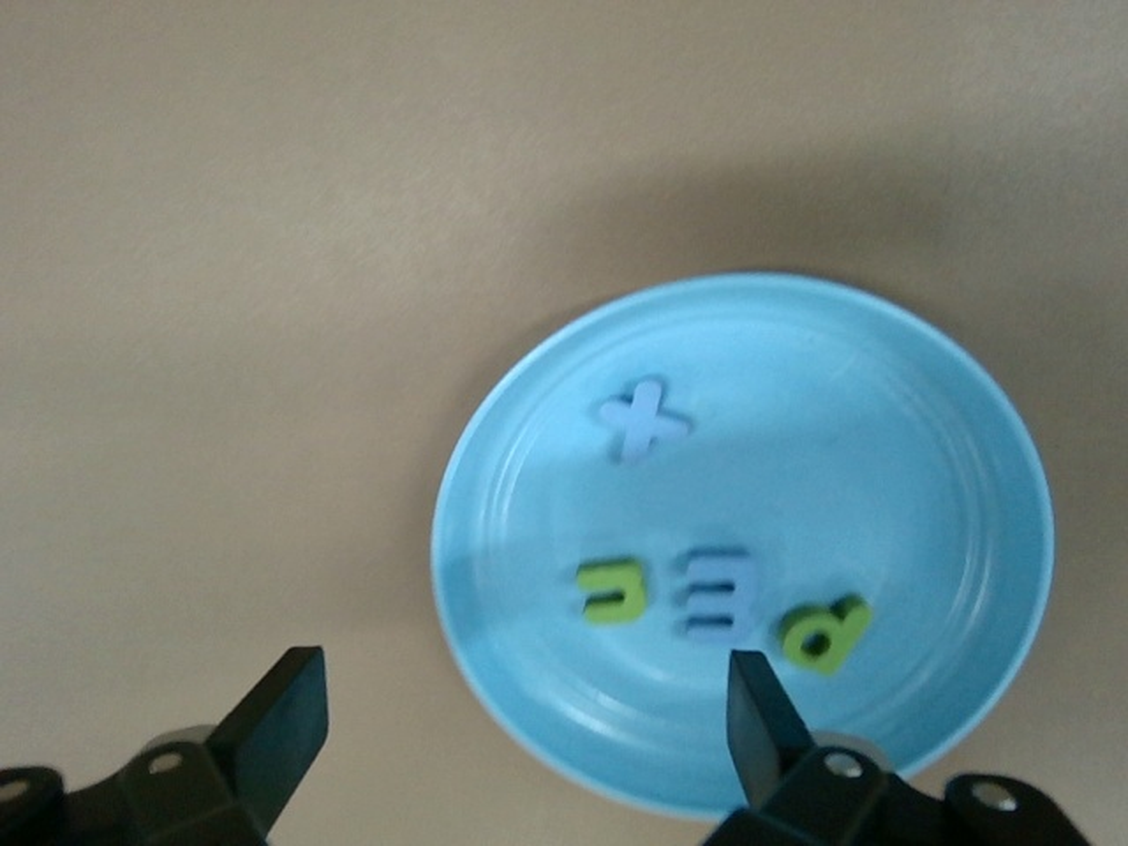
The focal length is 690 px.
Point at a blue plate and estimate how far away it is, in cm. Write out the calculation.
Position in the image: (839, 448)
Opposite edges: (440, 608), (1043, 471)
Apparent span = √((1043 - 440)² + (608 - 471)²) = 618 px
True span ≈ 19.8 cm
Distance = focal length × true span / apparent span = 690 × 19.8 / 618 = 22.1 cm
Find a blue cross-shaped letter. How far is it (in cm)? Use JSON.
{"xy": [644, 423], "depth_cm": 23.3}
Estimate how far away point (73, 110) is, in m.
0.228
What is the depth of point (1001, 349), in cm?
22.2
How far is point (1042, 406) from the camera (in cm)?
22.6
